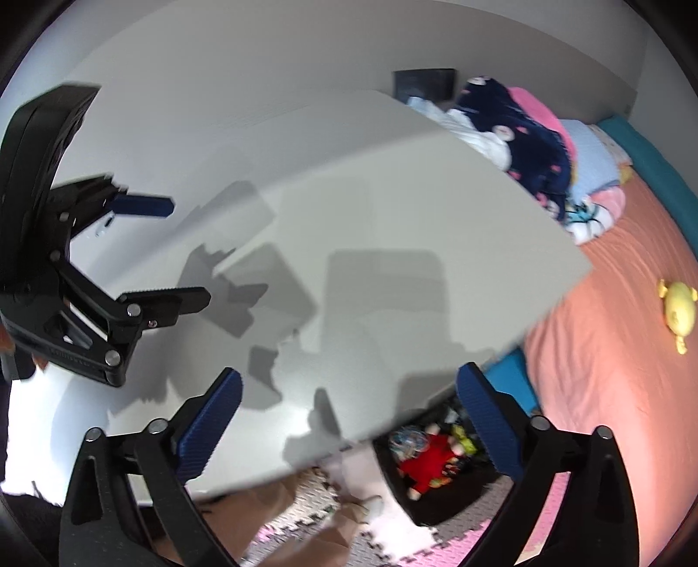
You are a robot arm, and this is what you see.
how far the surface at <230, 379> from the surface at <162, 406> The distance is about 0.164 metres.
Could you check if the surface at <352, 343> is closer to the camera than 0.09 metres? no
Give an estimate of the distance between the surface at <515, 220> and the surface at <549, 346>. Somewhere around 0.590 metres.
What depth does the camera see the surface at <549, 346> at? Somewhere near 0.604 metres.
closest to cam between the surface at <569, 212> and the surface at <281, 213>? Pretty sure it's the surface at <281, 213>.
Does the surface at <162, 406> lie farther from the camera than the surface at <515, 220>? no
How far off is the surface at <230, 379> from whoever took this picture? Roughly 0.099 metres from the viewpoint.
